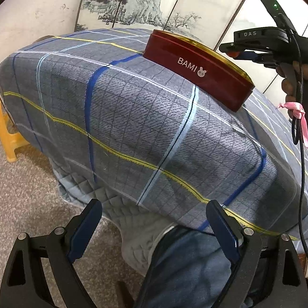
Let me know the depth of the spot at pixel column 140, row 182. Give it in centimeters. Number only.
Answer: 21.3
How much more remote from the camera is the spot at pixel column 54, row 206 than the spot at pixel column 206, row 274? Give it in centimeters. Number only.
Answer: 40.3
In this picture, how far from the camera is the spot at pixel column 49, row 57? Give it in centimeters. Number only.
Answer: 12.9
Say the depth of the spot at pixel column 173, row 88. Give it in centimeters. Number only.
Answer: 15.4
Please report the distance between the lens and the spot at pixel column 50, row 121. Give it in centimeters. Number only.
Answer: 19.3
Is the spot at pixel column 56, row 190 in excess of 100 cm from the lens? Write 1 for yes and 0 for no.
Answer: 0
